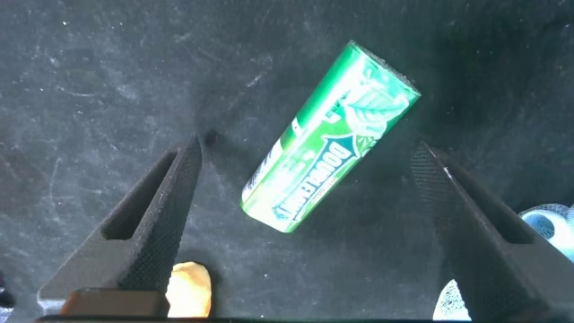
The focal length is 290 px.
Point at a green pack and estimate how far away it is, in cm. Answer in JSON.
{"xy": [363, 95], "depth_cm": 9.5}
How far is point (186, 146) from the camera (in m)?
0.109
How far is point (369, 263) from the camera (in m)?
0.169
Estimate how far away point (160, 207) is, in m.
0.085
